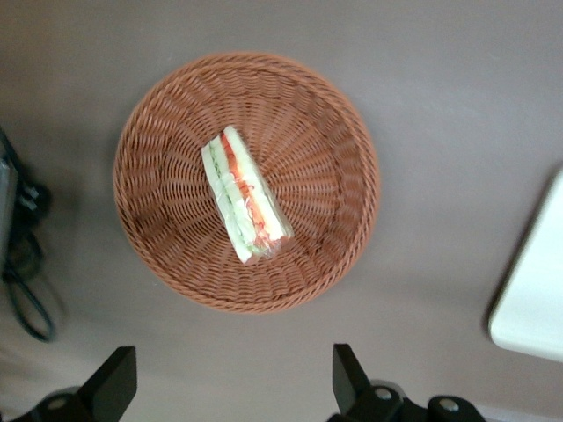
What depth would a depth sensor at the camera report for the basket at column 333, row 158? Measure in mm. Return JSON.
=> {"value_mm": 410}
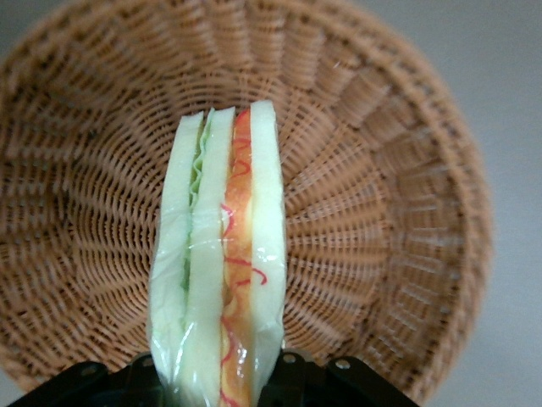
What depth would a depth sensor at the camera report for the surface at column 192, row 181? Measure in mm. Return JSON.
=> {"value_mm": 135}
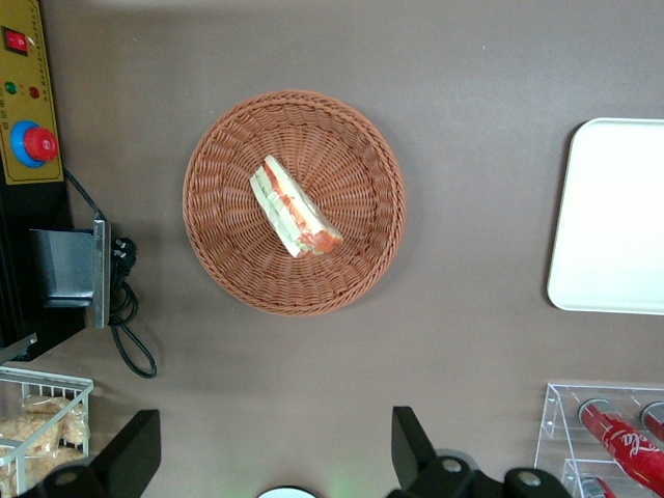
What depth would a depth sensor at the camera report for the red button at column 34, row 92? Measure in mm. Return JSON.
=> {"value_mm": 516}
